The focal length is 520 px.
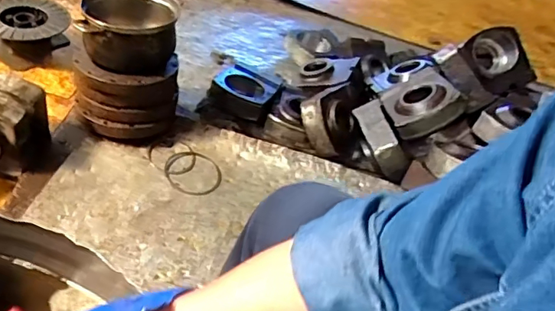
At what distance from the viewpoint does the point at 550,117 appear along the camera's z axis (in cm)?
28.6

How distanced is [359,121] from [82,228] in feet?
2.419

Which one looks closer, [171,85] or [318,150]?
[171,85]

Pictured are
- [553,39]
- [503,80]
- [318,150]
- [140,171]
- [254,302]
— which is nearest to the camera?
[254,302]

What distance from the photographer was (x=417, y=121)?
139.8cm

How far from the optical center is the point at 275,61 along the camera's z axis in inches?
67.44

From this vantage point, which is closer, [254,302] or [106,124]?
[254,302]

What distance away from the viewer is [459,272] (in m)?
0.295

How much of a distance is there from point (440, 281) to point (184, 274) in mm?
782

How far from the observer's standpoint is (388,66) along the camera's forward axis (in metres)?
1.589

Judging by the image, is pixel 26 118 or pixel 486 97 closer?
pixel 26 118

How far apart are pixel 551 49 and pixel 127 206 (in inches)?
84.60

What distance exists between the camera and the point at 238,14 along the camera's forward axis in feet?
5.992

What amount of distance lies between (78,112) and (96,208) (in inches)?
10.88

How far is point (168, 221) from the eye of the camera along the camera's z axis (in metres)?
1.102

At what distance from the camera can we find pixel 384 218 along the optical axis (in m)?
0.365

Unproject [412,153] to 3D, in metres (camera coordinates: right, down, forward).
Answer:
(0.327, -0.002, 1.358)

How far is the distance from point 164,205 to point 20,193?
1.010 feet

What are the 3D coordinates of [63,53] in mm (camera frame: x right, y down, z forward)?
(-633, -303, 1462)

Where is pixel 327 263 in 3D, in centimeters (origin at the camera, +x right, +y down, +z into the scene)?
(3.2, 7.3, 35.5)

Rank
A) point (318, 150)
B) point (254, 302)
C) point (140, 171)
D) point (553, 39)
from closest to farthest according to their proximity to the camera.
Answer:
point (254, 302), point (140, 171), point (318, 150), point (553, 39)

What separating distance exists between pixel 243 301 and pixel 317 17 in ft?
5.361

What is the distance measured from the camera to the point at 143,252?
1016 millimetres
